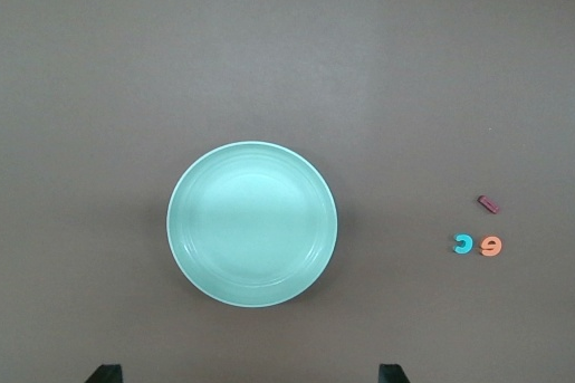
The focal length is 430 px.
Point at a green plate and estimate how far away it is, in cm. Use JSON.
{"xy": [251, 217], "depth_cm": 52.3}
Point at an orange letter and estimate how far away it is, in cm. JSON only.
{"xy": [490, 247], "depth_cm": 53.1}
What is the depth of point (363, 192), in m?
0.52
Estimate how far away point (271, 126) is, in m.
0.51
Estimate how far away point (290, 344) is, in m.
0.56
